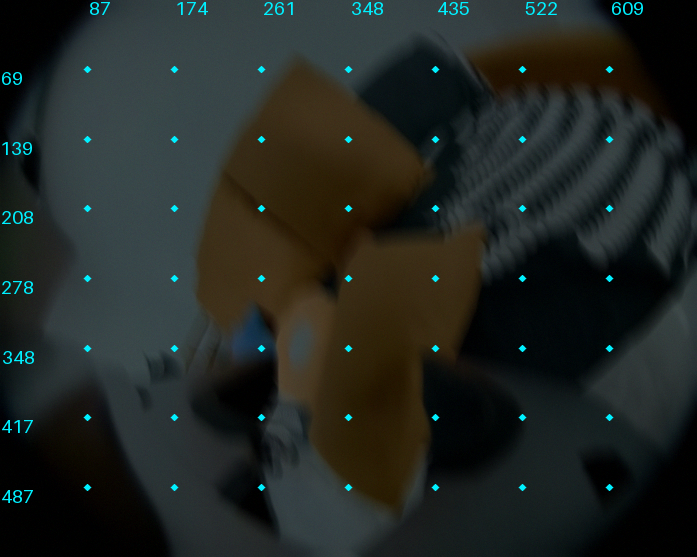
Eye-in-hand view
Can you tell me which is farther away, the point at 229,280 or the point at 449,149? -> The point at 229,280.
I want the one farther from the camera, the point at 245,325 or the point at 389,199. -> The point at 245,325.
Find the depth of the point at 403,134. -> Approx. 338 mm.
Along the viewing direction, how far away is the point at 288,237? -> Approx. 458 mm.
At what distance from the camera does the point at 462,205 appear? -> Approx. 235 mm.
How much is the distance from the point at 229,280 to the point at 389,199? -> Approx. 592 mm.
